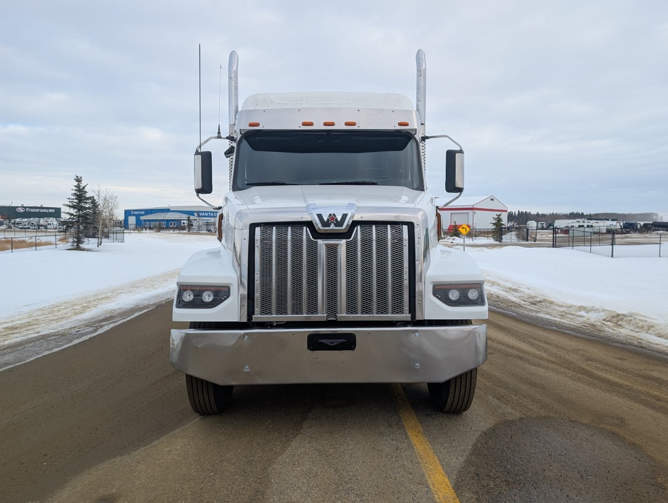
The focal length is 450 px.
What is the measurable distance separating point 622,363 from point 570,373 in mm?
950

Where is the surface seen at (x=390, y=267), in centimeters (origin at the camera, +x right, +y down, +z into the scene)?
(46, 13, 364)

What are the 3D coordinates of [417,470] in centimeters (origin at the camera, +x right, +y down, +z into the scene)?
(57, 149, 309)

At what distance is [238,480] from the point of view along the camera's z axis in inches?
117

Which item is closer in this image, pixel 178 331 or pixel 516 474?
pixel 516 474

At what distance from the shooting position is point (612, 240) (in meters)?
22.9

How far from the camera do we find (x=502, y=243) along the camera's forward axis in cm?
4339

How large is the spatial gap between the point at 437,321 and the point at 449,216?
74599 millimetres

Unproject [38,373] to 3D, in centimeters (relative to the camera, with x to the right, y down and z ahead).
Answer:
(-355, 146, 542)

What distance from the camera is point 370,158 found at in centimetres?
510

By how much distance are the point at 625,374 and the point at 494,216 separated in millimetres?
76946

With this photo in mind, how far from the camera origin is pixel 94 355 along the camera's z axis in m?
6.24

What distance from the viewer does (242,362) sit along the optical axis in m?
3.45

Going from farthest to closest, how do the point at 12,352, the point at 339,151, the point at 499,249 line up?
the point at 499,249 → the point at 12,352 → the point at 339,151

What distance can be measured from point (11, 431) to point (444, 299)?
12.6 ft

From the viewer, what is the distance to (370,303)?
363cm

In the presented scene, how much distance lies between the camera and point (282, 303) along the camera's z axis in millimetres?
3603

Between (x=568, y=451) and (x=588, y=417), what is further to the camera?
(x=588, y=417)

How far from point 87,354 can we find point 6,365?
2.99 ft

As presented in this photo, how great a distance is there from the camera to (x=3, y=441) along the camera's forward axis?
3.68 metres

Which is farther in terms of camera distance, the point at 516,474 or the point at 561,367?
the point at 561,367

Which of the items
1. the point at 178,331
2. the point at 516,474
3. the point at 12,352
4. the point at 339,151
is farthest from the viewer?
the point at 12,352

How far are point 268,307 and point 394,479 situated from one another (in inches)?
60.5
